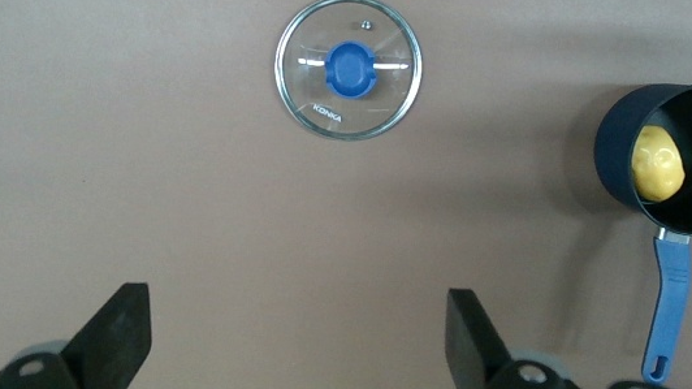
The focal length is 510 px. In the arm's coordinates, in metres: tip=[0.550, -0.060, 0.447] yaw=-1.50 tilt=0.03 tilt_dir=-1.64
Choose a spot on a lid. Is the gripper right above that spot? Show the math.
Lid: pixel (347, 61)
Where the gripper would land: (313, 143)
Error right in the picture ≈ 0.040 m
Error up in the picture ≈ 0.096 m
Picture right, in the arm's axes = (cos(yaw), sin(yaw)) = (cos(-1.50), sin(-1.50)) = (0.071, -0.997)
Picture up, in the arm's axes = (-sin(yaw), cos(yaw)) = (0.997, 0.071)
Move = error right * picture right + error up * picture up = 0.040 * (0.071, -0.997) + 0.096 * (0.997, 0.071) = (0.099, -0.033) m
Goal = tip + move = (0.550, -0.060) + (0.099, -0.033) = (0.649, -0.093) m
Distance to move = sqrt(0.099^2 + (-0.033)^2) = 0.104 m
Lined up (within 0.02 m)? 0.104 >= 0.02, so no
